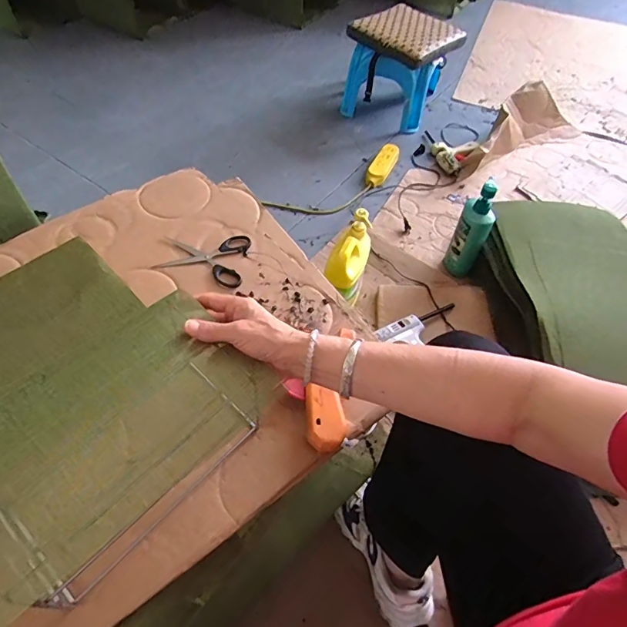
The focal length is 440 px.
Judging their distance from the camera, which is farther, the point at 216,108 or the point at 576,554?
the point at 216,108

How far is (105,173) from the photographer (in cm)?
132.8

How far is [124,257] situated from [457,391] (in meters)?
0.530

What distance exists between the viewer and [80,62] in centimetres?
174.7

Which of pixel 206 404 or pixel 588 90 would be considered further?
pixel 588 90

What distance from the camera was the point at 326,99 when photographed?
5.004 feet

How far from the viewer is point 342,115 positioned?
1523mm

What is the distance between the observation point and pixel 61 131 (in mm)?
1434

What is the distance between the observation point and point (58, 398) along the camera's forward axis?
1.262ft

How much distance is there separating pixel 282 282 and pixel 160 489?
0.362 metres

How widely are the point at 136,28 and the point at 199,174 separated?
1.476 m

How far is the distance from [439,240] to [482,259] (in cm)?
18.3

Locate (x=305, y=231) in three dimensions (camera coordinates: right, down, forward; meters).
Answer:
(-0.022, -0.228, 1.217)

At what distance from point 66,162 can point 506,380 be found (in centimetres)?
144.9

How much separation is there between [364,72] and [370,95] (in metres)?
0.070

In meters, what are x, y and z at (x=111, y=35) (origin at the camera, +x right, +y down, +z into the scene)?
(-0.873, -1.203, 1.891)

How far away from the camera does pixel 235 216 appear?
0.738 m

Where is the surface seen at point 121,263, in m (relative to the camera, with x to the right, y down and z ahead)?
(-0.293, -0.076, 0.667)

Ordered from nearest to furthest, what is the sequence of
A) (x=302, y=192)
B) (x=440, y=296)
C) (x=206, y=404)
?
(x=206, y=404), (x=440, y=296), (x=302, y=192)

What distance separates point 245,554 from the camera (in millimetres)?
727

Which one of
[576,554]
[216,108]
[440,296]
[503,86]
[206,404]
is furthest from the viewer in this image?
[503,86]

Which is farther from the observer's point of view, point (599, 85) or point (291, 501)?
point (599, 85)

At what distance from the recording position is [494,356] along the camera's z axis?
39.6cm
